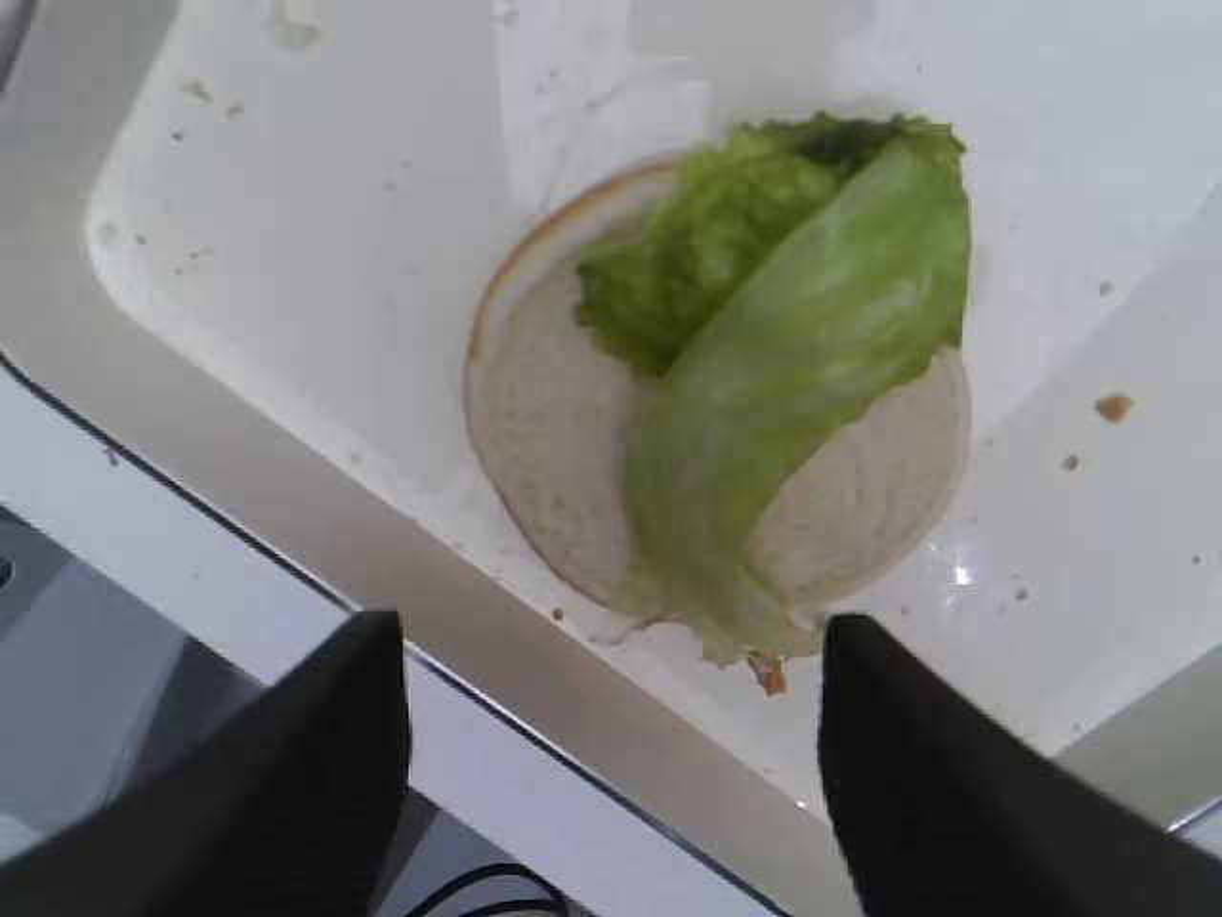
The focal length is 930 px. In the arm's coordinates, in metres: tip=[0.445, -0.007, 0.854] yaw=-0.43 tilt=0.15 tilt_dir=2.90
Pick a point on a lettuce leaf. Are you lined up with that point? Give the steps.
Lettuce leaf: at (850, 300)
Spot straight below the gripper: (658, 497)
Offset right in the picture: about 0.028 m
Offset up in the picture: about 0.039 m
Picture right, in the arm's axes = (cos(yaw), sin(yaw)) = (cos(-0.43), sin(-0.43)) = (0.909, -0.417)
Picture up, in the arm's axes = (-sin(yaw), cos(yaw)) = (0.417, 0.909)
Move = offset right * picture right + offset up * picture up = 0.028 * (0.909, -0.417) + 0.039 * (0.417, 0.909) = (0.042, 0.024) m
Target = tip + move = (0.445, -0.007) + (0.042, 0.024) = (0.487, 0.017) m
Distance to move = sqrt(0.042^2 + 0.024^2) = 0.048 m
Lined up (within 0.02 m)? 0.048 >= 0.02, so no
